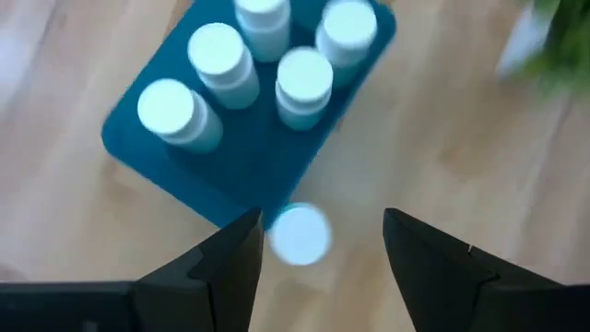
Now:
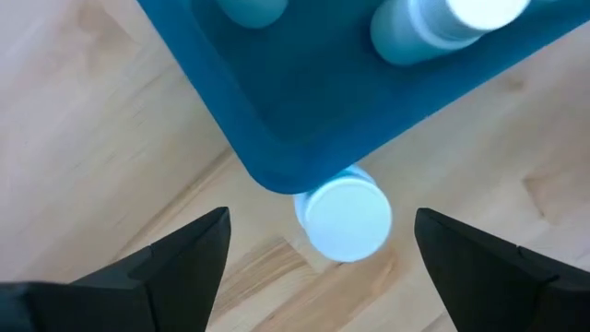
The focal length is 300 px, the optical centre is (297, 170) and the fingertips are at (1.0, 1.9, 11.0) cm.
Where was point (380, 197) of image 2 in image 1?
[314, 211]
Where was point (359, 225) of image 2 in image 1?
[310, 233]
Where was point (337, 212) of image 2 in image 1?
[293, 232]
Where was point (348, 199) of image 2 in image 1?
[295, 221]
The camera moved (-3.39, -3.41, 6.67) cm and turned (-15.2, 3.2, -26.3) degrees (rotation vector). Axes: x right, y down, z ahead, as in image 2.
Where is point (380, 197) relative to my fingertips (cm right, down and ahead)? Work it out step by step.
Same point in image 1: (314, 211)
Lens distortion: small
Without the rotation = (314, 211) rotated by (15.2, -3.2, 26.3) degrees = (296, 133)
Shift in x = 296 - 380 = -84 px
Pixels from centre = 296 - 297 = -1 px
Depth = (focal length * move right - pixels from centre * move ahead) / shift = (300 * (-3.39) - (-1) * 6.67) / (-84) = (-1017 - (-6.67)) / (-84) = -1010.33 / (-84) = 12.0 cm
Right of the camera = (x - centre x) * depth / focal length = (380 - 297) * 12.0 / 300 = 3.3 cm
Down from the camera = (y - centre y) * depth / focal length = (197 - 170) * 12.0 / 300 = 1.1 cm
Offset = (right, down, depth) - fingertips = (3.3, 1.1, 12.0) - (1.0, 1.9, 11.0) = (2.3, -0.8, 1.0) cm
Between the fingers? maybe
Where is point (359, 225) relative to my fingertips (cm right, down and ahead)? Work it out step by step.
Same point in image 1: (310, 233)
Lens distortion: small
Without the rotation = (310, 233) rotated by (15.2, -3.2, 26.3) degrees = (283, 151)
Shift in x = 283 - 359 = -76 px
Pixels from centre = 283 - 297 = -14 px
Depth = (focal length * move right - pixels from centre * move ahead) / shift = (300 * (-3.39) - (-14) * 6.67) / (-76) = (-1017 - (-93.38)) / (-76) = -923.62 / (-76) = 12.2 cm
Right of the camera = (x - centre x) * depth / focal length = (359 - 297) * 12.2 / 300 = 2.5 cm
Down from the camera = (y - centre y) * depth / focal length = (225 - 170) * 12.2 / 300 = 2.2 cm
Offset = (right, down, depth) - fingertips = (2.5, 2.2, 12.2) - (1.0, 1.9, 11.0) = (1.5, 0.3, 1.2) cm
Between the fingers? maybe
